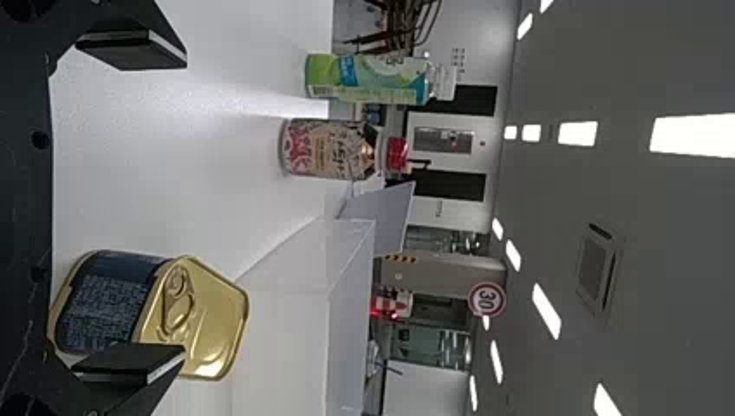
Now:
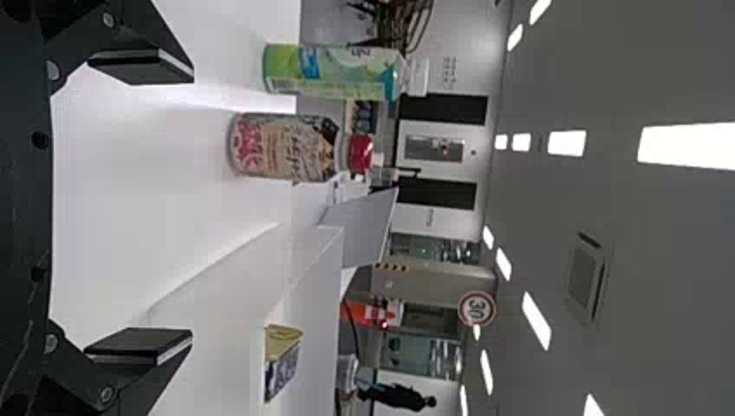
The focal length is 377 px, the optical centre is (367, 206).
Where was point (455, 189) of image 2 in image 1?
[464, 181]
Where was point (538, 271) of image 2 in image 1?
[548, 262]
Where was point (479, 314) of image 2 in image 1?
[489, 305]
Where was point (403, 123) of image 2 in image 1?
[411, 115]
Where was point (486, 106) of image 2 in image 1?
[495, 96]
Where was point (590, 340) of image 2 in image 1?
[600, 330]
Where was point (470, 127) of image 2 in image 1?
[479, 118]
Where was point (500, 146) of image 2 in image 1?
[509, 137]
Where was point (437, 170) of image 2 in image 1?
[446, 162]
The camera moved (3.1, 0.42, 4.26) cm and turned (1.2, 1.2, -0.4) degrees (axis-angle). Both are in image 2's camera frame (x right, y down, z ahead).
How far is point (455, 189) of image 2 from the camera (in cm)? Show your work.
In image 1: (464, 181)
Lens distortion: small
Corrected for the turn = (464, 181) rotated by (-1.2, -1.2, 0.4) degrees = (456, 190)
Disparity in x = 456 - 455 = 1 px, too small to triangulate
Estimated depth ≈ 957.5 cm
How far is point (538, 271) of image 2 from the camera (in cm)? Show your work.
In image 1: (548, 262)
Lens distortion: small
Corrected for the turn = (548, 262) rotated by (-1.2, -1.2, 0.4) degrees = (539, 271)
Disparity in x = 539 - 538 = 1 px, too small to triangulate
Estimated depth ≈ 514.8 cm
